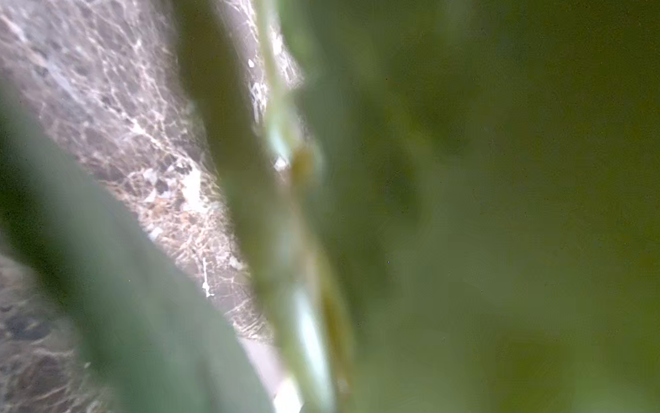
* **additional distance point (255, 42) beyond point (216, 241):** 0.027m
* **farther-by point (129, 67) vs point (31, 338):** 0.029m
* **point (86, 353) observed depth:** 0.111m
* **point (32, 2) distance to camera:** 0.101m
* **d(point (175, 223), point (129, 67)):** 0.054m
